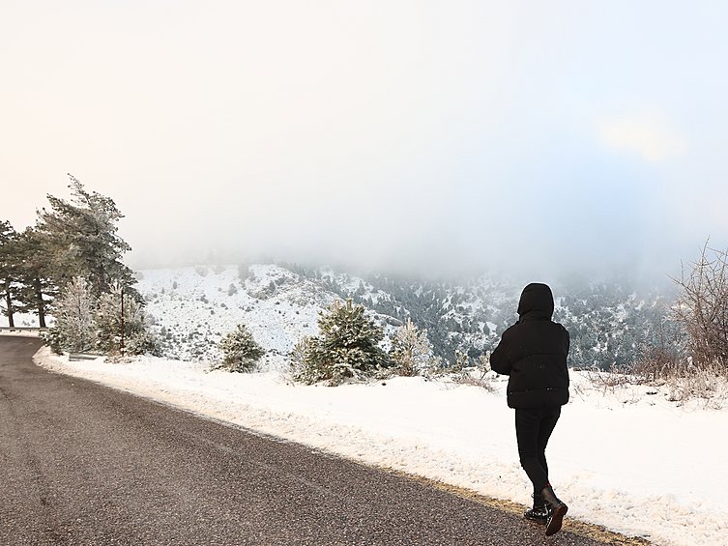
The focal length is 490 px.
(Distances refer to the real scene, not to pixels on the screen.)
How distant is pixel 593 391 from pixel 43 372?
68.5ft

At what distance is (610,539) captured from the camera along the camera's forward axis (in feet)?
12.2

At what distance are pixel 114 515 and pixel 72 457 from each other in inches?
113

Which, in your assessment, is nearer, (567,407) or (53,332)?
(567,407)

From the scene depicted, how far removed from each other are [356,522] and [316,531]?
0.36 meters

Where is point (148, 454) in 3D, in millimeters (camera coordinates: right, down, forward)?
(-2924, 2531, 7328)

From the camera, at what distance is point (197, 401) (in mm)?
12511

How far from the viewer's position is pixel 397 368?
1548 cm

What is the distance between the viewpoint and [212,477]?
237 inches

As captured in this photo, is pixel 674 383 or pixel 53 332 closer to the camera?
pixel 674 383

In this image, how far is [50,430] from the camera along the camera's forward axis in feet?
30.9

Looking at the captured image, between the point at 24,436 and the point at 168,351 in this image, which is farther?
the point at 168,351

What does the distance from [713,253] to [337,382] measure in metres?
10.7

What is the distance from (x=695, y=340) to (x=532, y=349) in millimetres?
8516

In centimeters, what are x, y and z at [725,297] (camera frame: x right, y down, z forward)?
(771, 52, 950)

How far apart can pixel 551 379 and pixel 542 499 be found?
3.40 feet

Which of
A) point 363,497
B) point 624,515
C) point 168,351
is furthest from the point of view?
point 168,351

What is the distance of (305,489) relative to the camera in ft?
17.6

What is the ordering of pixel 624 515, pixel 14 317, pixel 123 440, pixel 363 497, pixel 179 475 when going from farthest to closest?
pixel 14 317, pixel 123 440, pixel 179 475, pixel 363 497, pixel 624 515

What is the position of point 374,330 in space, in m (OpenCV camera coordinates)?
(0.44, 1.87, 16.10)

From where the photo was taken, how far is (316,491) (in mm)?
5275

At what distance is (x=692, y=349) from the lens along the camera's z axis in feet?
33.6

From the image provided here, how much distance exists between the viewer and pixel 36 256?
159 ft
